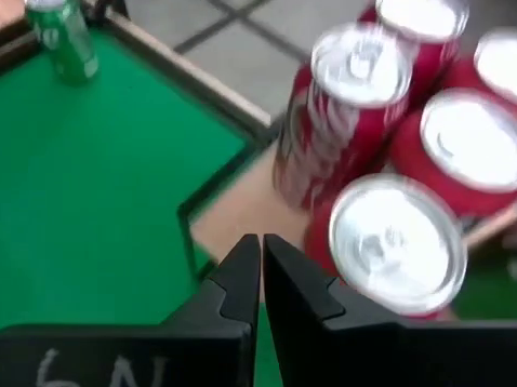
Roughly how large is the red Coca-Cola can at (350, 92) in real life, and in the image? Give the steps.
Actual size ≈ 12.5 cm
Endpoints: (283, 195), (389, 33)
Apparent size = sqrt((389 - 283)^2 + (195 - 33)^2) = 194 px
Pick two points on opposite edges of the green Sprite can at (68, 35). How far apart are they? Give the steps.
Actual size ≈ 6.0 cm
Endpoints: (43, 45), (87, 29)
Apparent size = sqrt((87 - 43)^2 + (45 - 29)^2) = 47 px
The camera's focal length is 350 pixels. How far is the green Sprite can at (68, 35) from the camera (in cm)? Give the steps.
Distance = focal length * actual size / apparent size = 350 * 6.0 / 47 = 44.7 cm
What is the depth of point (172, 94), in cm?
52.3
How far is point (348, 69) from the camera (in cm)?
17.9
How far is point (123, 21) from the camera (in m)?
0.59
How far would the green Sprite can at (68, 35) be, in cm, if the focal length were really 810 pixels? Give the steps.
Distance = focal length * actual size / apparent size = 810 * 6.0 / 47 = 103.4 cm
